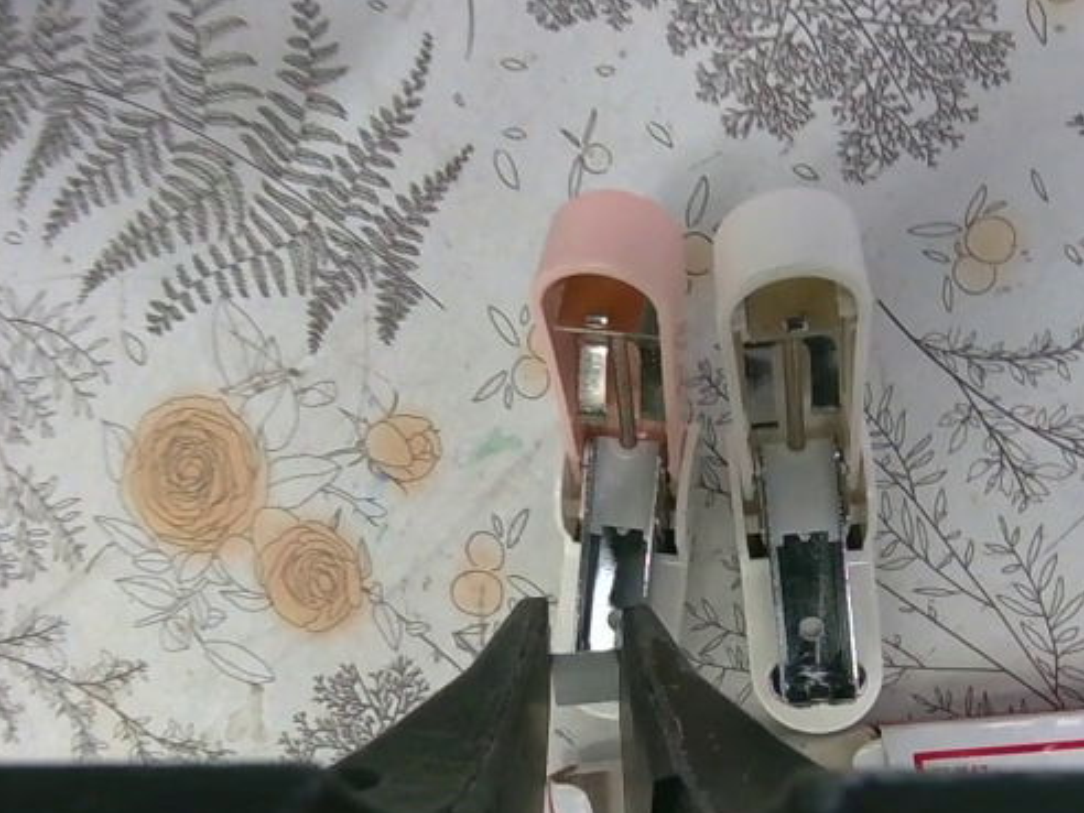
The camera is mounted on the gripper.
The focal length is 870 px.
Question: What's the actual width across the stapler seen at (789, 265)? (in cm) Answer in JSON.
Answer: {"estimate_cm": 2.6}

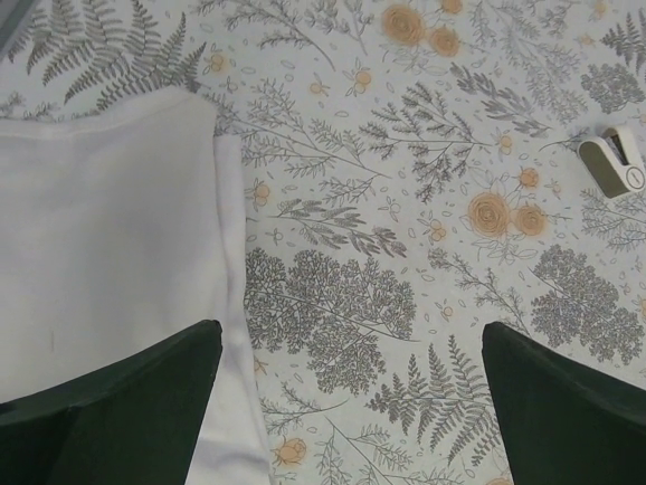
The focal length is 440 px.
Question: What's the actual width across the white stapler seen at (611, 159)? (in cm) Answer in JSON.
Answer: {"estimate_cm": 4.4}

